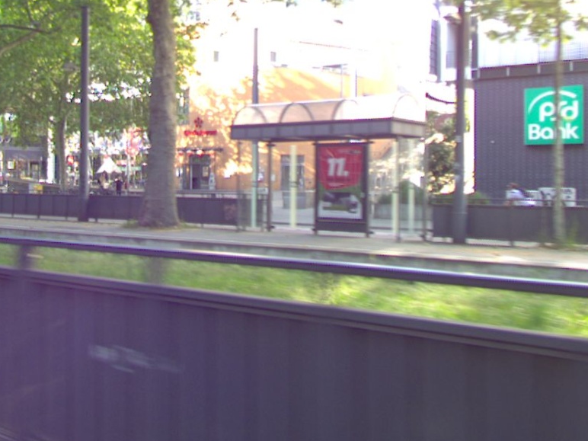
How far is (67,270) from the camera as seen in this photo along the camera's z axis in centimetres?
1199

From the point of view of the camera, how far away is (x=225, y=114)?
67.4 m

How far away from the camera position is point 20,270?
12.2 meters

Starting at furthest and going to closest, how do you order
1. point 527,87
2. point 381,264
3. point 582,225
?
point 527,87 → point 582,225 → point 381,264

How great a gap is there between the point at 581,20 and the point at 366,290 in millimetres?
7579

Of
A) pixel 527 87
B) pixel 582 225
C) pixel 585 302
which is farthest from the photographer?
pixel 527 87

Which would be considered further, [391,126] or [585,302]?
[391,126]

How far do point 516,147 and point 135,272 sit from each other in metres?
30.6

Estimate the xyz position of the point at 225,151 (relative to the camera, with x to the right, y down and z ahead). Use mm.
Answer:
(-6156, -5889, 67580)

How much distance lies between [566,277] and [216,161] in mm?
57421

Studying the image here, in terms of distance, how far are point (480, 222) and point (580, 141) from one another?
22.0 meters

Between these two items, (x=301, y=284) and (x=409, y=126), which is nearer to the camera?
(x=301, y=284)

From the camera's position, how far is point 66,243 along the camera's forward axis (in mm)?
16830

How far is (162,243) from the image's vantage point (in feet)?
50.4

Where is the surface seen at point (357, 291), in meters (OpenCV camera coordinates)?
(0.77, 0.87, 10.19)

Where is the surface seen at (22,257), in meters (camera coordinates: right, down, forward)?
(-4.97, 0.69, 13.40)

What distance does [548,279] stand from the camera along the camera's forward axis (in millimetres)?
11577

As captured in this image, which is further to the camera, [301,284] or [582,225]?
[582,225]

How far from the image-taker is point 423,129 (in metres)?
17.5

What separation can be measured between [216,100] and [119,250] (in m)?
53.0

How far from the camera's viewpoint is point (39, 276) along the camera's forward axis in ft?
38.1

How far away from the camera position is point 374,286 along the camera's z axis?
10920 mm

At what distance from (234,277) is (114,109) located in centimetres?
3811
